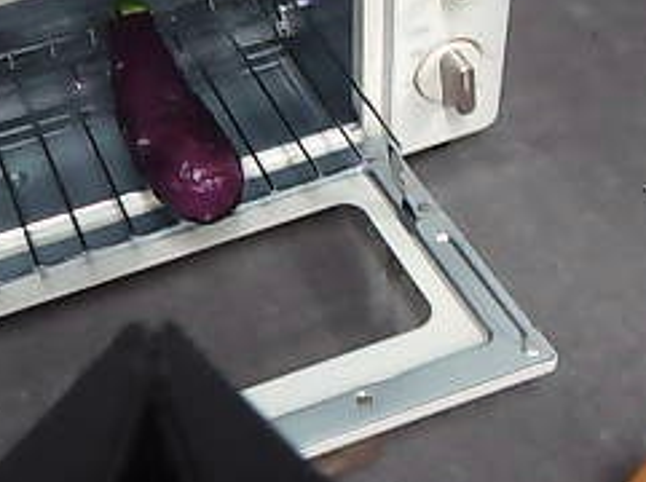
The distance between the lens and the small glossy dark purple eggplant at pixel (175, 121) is 21.8 inches.
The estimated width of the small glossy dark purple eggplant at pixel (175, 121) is 1.5 inches.
